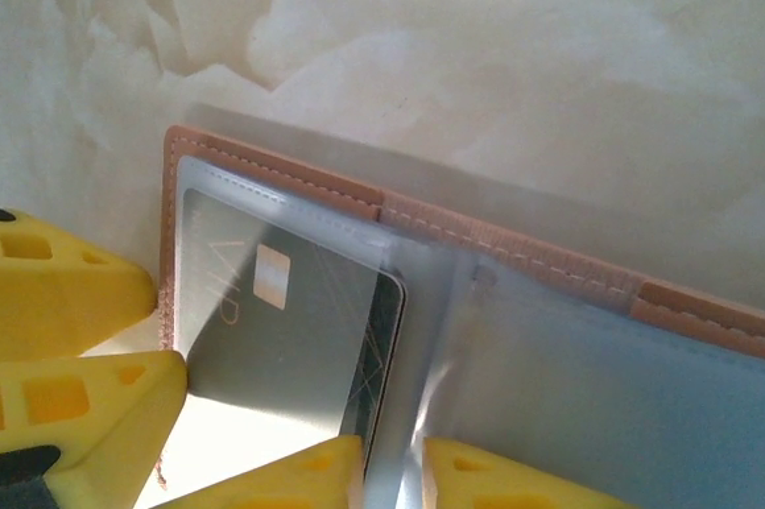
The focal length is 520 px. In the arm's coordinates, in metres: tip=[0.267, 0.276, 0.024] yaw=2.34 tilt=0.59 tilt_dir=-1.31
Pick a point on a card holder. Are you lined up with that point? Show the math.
Card holder: pixel (649, 392)
Going straight down, the gripper lands at: (401, 455)
Error right in the picture ~ 0.039 m
Error up in the picture ~ 0.019 m
Picture right, in the arm's axes = (cos(yaw), sin(yaw)) = (cos(2.34), sin(2.34)) = (-0.696, 0.718)
Picture up, in the arm's axes = (-sin(yaw), cos(yaw)) = (-0.718, -0.696)
Move = error right * picture right + error up * picture up = 0.039 * (-0.696, 0.718) + 0.019 * (-0.718, -0.696) = (-0.041, 0.015) m
Goal = tip + move = (0.267, 0.276) + (-0.041, 0.015) = (0.226, 0.291) m
Length of the move = sqrt((-0.041)**2 + 0.015**2) = 0.044 m
Lined up (within 0.02 m)? 0.044 >= 0.02, so no
